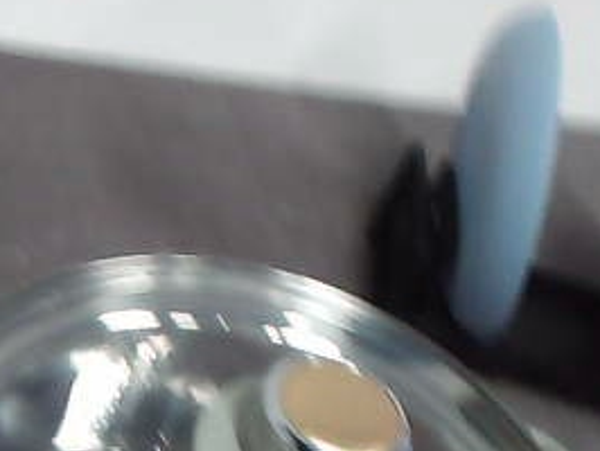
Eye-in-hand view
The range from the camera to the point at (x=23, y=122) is 0.694 meters.
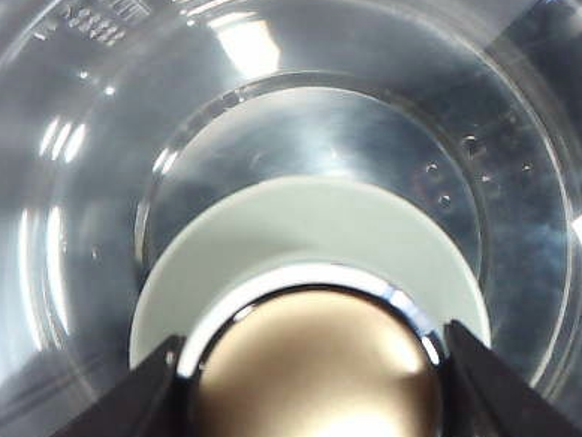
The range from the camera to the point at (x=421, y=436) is 0.088 meters.
